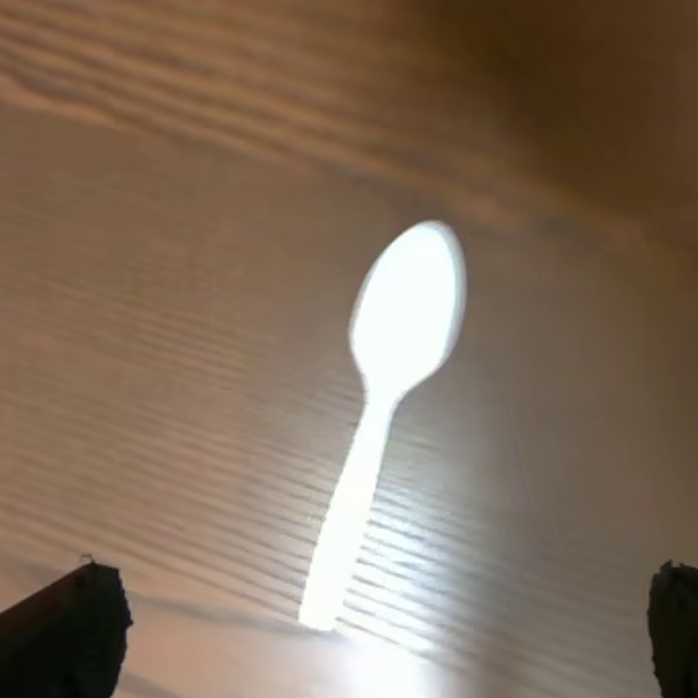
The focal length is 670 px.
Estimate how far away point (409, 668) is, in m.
0.273
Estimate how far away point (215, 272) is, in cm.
25.6
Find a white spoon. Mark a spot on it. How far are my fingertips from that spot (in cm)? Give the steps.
Where the fingertips would meet: at (373, 601), depth ≈ 9.5 cm
White spoon: at (413, 286), depth ≈ 24.4 cm
Ahead = object depth - fingertip depth = 24.4 - 9.5 = 14.9 cm
Right of the fingertips ≈ 1.3 cm
Down from the fingertips ≈ -6.3 cm
Total distance = √(ahead² + right² + down²) = √(14.9² + 1.3² + (-6.3)²) = 16.2 cm
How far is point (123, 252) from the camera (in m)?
0.260
